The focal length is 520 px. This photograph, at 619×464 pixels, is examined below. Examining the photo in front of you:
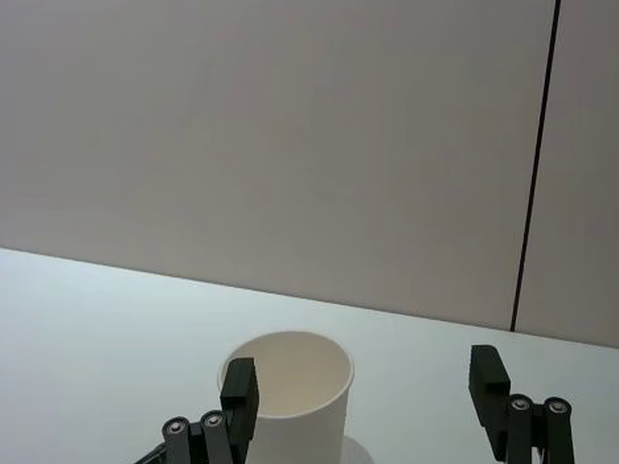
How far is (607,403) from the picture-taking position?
0.458 meters

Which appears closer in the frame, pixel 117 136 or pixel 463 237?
pixel 463 237

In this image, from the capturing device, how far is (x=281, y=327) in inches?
23.04

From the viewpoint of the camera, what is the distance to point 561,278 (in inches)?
20.08

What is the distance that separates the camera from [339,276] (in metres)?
0.606

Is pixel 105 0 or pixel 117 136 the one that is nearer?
pixel 105 0

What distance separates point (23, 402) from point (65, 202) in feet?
0.942

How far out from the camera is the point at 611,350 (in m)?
0.513

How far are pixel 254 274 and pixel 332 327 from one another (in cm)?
12.6

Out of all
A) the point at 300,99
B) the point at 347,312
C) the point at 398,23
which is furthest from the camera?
the point at 347,312

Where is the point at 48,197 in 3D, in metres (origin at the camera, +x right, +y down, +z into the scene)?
(-0.345, -0.046, 0.714)

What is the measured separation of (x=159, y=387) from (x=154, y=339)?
2.94 inches

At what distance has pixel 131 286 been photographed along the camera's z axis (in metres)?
0.666

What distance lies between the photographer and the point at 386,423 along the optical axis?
0.459m

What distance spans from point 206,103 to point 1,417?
1.164ft

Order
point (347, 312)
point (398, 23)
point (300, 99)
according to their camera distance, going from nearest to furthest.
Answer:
point (398, 23) → point (300, 99) → point (347, 312)

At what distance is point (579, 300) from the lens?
1.687 feet

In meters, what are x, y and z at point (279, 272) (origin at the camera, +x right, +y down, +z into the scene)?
(-0.035, 0.049, 0.633)

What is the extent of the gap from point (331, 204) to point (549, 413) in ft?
1.445

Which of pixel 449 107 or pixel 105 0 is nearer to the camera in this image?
pixel 449 107

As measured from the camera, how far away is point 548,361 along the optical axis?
1.668 ft

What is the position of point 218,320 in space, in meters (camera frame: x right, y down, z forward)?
(-0.101, 0.100, 0.601)

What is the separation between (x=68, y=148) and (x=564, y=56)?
57.1 cm
